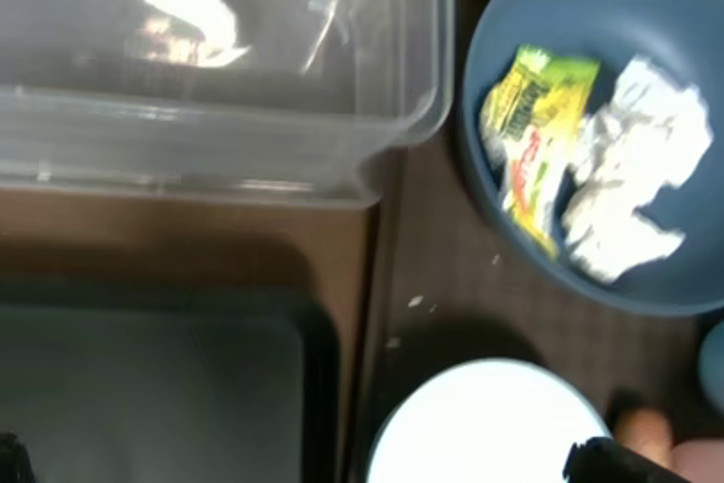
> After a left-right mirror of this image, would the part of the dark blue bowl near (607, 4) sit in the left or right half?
left
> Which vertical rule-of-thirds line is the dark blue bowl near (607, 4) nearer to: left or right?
right
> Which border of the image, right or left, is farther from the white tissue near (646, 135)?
left
